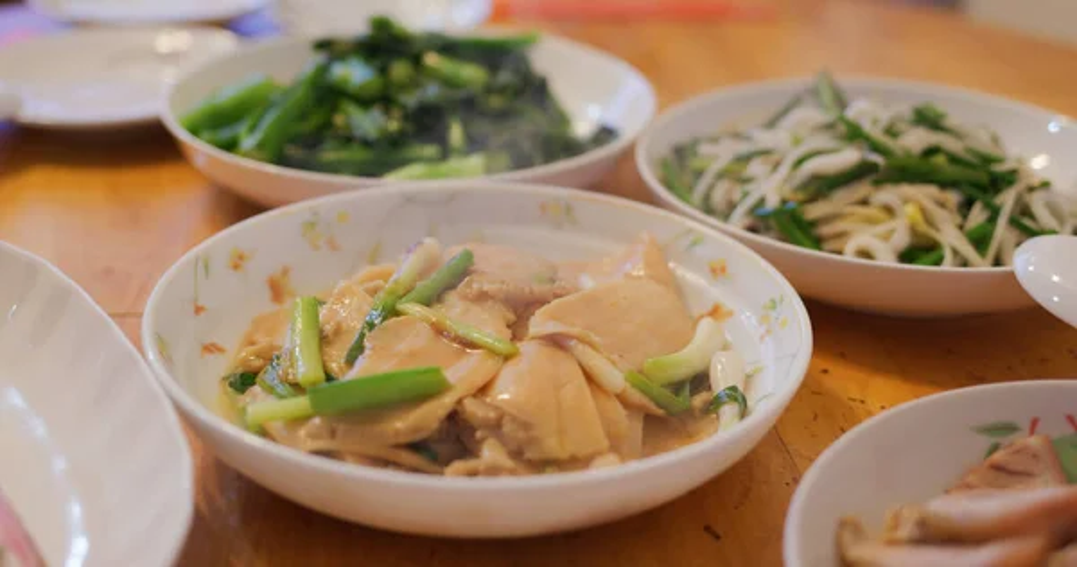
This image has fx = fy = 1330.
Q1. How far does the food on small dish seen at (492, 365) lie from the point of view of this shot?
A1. ~38.8 centimeters

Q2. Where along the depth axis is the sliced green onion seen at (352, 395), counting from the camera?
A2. ~36.6 centimeters

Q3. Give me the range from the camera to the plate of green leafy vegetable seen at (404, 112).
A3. ~62.4 centimeters

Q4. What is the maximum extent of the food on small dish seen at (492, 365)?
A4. ~15.4 centimeters

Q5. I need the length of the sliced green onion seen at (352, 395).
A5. ~5.6 centimeters

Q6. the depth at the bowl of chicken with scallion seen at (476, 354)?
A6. ~39.5 centimeters

